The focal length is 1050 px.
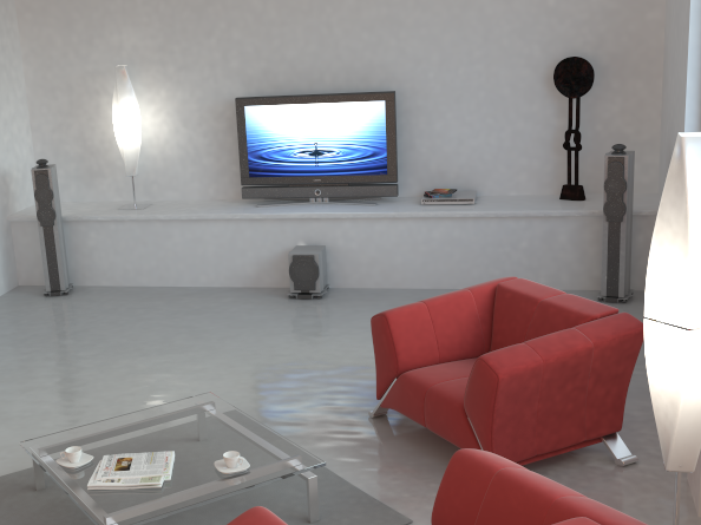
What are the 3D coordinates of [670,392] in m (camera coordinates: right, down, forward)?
(1.27, 0.52, 4.27)

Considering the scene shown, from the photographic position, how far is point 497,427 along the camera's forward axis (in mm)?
5029

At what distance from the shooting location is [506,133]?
29.0 feet

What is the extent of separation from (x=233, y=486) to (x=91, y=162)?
18.4 ft

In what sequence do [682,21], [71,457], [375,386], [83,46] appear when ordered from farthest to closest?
[83,46] > [682,21] > [375,386] > [71,457]

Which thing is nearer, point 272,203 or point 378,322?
point 378,322

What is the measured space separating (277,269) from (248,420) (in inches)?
141

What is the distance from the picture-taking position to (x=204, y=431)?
5.22 m

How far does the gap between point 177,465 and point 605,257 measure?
4.29 meters

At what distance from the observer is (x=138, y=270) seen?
9.06 m

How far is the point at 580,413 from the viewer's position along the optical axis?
5285mm

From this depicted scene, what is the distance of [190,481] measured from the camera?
467 cm

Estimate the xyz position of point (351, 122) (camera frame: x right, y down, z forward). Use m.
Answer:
(0.00, -1.17, 8.77)

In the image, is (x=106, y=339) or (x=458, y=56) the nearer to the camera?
(x=106, y=339)

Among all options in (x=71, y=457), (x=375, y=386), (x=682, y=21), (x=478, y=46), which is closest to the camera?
(x=71, y=457)

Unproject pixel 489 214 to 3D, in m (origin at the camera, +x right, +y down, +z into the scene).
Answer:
(1.08, -0.38, 8.36)

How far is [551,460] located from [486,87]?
4.12 metres

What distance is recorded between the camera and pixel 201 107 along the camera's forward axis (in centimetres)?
922

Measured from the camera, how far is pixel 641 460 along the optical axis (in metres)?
5.43

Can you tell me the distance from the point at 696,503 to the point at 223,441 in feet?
7.26

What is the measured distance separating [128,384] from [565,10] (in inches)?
179

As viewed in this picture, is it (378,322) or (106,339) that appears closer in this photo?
(378,322)

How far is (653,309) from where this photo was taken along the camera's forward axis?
4.25m
